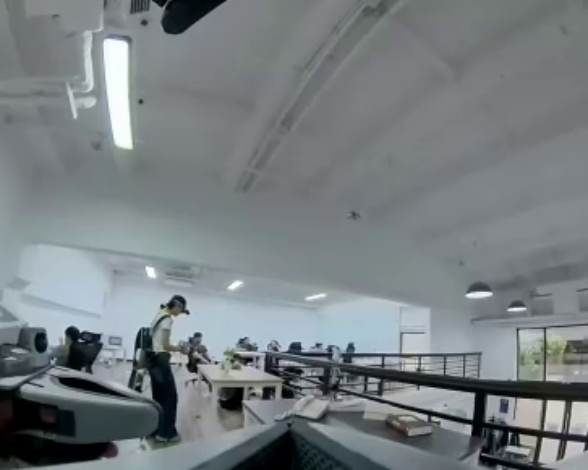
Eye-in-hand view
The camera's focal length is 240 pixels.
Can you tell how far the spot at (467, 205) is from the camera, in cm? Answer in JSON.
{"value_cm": 384.6}

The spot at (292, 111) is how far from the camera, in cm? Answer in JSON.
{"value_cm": 251.8}

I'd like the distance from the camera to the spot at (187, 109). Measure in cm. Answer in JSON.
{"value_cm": 256.0}

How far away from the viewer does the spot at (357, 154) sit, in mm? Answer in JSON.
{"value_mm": 3353}

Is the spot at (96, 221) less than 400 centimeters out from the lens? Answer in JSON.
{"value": true}

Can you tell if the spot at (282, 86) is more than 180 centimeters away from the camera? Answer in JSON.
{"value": true}

